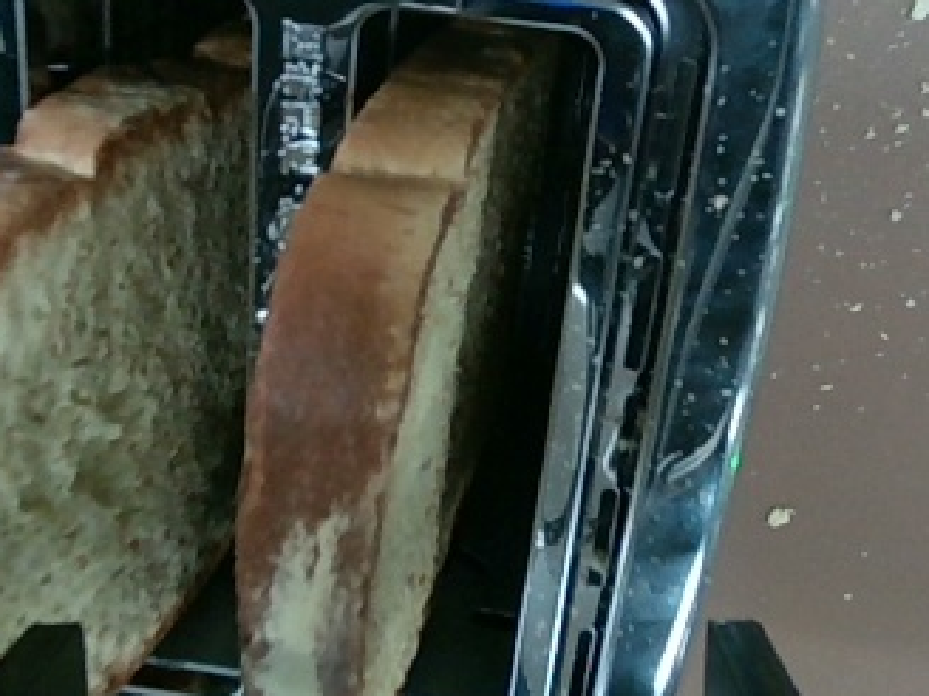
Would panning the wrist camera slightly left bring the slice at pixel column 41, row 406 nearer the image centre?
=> yes
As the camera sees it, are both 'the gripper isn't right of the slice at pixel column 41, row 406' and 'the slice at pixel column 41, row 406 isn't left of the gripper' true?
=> no
